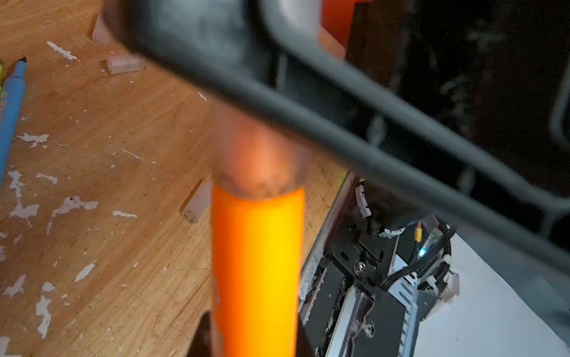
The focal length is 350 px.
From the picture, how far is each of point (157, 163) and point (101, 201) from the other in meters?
0.058

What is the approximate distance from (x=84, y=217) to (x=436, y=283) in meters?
0.381

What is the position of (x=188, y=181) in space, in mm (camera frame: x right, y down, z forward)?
(-89, 1, 311)

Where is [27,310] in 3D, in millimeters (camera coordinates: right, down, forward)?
(-162, 77, 210)

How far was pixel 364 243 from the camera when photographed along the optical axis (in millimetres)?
391

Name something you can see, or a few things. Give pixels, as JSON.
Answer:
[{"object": "orange pen", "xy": [256, 289]}]

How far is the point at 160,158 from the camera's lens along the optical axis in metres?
0.303

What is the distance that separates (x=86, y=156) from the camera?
266mm

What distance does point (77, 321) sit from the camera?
8.82 inches

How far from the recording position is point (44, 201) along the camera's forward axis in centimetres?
23.6

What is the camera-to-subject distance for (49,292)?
0.722 ft

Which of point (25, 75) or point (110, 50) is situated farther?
point (110, 50)

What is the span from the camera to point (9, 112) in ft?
0.757

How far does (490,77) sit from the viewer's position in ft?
0.200

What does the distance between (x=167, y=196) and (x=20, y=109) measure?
132 millimetres

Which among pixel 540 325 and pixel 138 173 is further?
pixel 540 325

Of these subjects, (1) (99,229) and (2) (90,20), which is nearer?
(1) (99,229)

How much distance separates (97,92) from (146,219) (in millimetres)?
120
